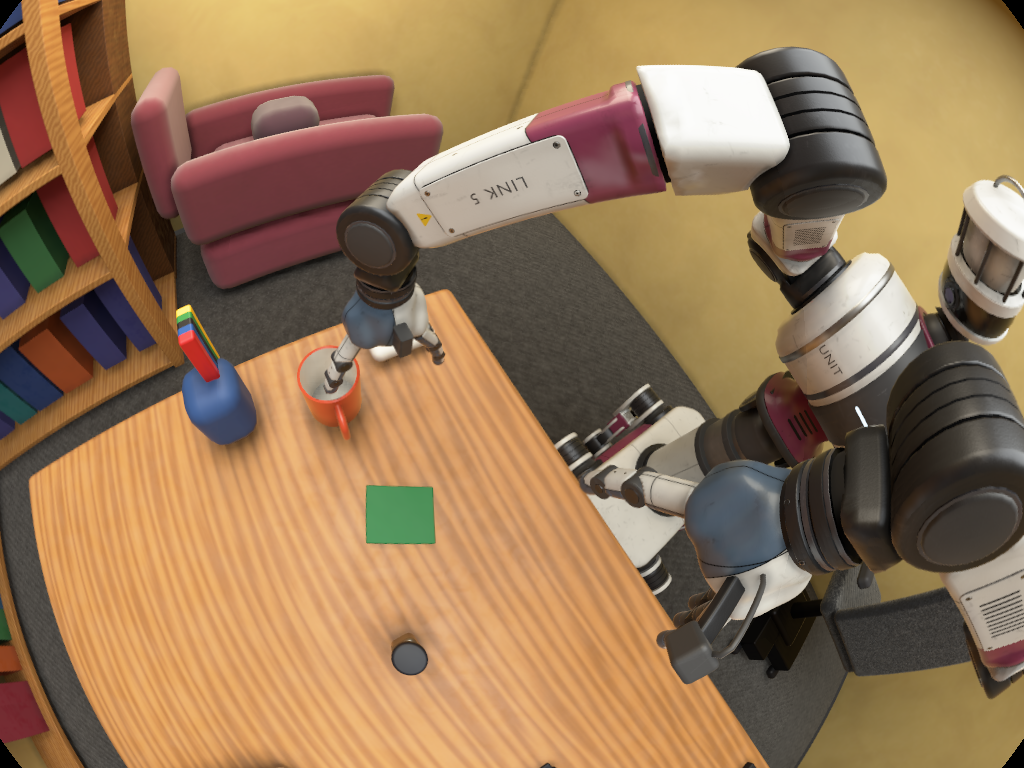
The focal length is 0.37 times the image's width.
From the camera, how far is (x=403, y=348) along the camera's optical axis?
363 millimetres

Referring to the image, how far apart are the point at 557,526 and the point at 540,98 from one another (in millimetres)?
2412

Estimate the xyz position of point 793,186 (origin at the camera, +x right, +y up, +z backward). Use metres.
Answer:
(0.153, 0.108, -0.144)

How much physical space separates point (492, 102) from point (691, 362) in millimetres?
2022

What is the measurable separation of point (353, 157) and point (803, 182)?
1.449 metres

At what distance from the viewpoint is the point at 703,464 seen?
0.678 m

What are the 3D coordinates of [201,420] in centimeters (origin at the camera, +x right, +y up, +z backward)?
(-39.6, -4.7, -36.3)

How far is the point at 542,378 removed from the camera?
1.615 metres

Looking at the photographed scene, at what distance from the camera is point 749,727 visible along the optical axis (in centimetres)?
103.2

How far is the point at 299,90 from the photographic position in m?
1.157

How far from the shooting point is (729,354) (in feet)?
5.472

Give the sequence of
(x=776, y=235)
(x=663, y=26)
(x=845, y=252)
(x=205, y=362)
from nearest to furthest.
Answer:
1. (x=776, y=235)
2. (x=205, y=362)
3. (x=845, y=252)
4. (x=663, y=26)

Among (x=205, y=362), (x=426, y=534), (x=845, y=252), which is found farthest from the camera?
(x=845, y=252)

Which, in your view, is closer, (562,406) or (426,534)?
(426,534)

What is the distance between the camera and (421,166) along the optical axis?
236 millimetres

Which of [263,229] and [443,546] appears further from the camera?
[263,229]

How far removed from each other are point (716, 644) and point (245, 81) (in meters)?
3.344

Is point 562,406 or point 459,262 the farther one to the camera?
point 459,262

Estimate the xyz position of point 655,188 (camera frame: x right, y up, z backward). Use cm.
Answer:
(8.1, 11.0, -18.1)

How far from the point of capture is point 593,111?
157 mm

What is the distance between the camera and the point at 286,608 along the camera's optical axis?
384 millimetres

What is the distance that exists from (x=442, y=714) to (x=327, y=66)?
7.540 ft

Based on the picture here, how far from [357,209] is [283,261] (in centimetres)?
149.5
